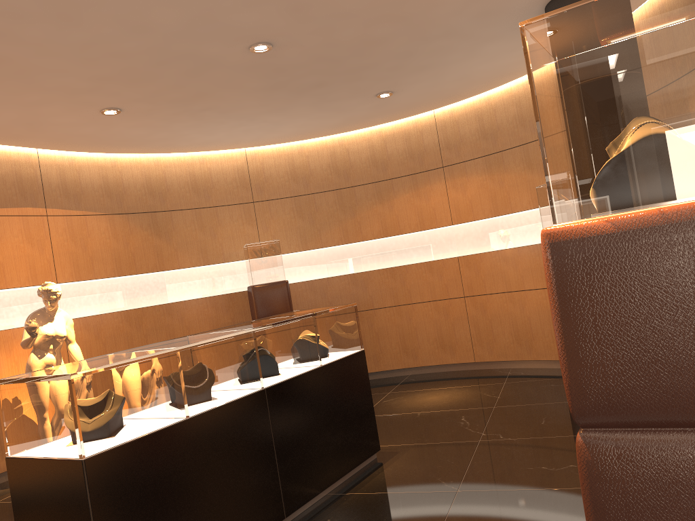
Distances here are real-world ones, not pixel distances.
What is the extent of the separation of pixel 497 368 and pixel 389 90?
360 cm

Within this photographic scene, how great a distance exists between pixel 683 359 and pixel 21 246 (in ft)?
21.1

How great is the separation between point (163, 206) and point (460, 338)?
410cm

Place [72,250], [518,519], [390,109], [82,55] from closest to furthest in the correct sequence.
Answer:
[518,519], [82,55], [72,250], [390,109]

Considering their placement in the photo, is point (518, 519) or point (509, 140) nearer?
point (518, 519)

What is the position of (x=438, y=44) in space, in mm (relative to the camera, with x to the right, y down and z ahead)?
(797, -1886, 5252)

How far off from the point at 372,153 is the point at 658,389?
6.89 metres

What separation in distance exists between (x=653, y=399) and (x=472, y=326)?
20.7 feet

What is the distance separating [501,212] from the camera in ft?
23.6

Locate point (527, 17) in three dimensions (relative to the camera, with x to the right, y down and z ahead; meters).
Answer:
(1.48, -2.00, 4.95)

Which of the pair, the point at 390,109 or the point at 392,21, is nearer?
the point at 392,21

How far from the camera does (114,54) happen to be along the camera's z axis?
439cm

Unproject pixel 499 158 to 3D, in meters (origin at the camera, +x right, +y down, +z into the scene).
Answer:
(1.80, -1.21, 7.14)

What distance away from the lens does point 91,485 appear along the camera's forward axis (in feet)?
8.57

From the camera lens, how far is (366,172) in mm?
8028

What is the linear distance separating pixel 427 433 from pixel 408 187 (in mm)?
3640

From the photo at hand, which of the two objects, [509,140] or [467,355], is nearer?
[509,140]

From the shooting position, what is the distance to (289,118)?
22.5 ft

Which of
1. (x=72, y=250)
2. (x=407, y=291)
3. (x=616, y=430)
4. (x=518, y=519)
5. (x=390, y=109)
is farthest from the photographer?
(x=407, y=291)

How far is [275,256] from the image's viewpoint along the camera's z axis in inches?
285

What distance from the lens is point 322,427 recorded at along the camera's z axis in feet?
13.5

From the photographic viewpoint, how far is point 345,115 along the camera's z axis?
7.13 m

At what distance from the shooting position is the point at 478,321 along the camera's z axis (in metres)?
7.50
